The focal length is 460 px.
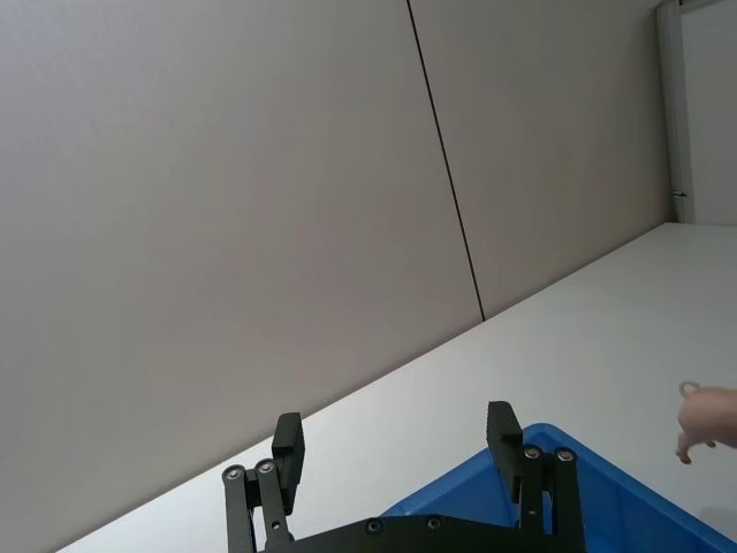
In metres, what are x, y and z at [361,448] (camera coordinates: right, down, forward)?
(-0.010, 0.184, 0.465)

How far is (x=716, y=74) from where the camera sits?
623 millimetres

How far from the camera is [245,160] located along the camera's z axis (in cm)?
48.0

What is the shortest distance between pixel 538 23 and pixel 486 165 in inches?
8.00

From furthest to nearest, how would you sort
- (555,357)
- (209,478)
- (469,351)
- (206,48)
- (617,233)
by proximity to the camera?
(617,233) → (469,351) → (555,357) → (209,478) → (206,48)

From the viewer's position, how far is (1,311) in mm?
393

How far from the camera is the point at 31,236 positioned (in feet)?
1.31

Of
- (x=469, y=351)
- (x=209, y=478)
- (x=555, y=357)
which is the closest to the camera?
(x=209, y=478)

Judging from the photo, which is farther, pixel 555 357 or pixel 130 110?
pixel 555 357

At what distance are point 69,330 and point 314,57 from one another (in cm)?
37.2

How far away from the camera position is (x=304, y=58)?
19.40 inches

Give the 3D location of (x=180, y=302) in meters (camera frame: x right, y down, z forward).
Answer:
(-0.196, 0.034, 0.466)

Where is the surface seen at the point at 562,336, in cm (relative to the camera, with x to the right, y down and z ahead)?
(23.8, 8.3, 56.1)

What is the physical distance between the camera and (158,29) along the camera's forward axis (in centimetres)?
42.9

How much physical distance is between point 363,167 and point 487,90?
0.685 feet

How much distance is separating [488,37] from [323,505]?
0.58 m

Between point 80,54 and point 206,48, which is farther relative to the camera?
point 206,48

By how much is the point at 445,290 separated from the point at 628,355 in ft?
0.75

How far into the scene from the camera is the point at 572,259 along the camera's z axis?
720mm

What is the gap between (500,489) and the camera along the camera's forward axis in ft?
1.02

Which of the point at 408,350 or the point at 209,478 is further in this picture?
the point at 408,350

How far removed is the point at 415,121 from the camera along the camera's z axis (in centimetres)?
56.1

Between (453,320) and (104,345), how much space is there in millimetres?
421
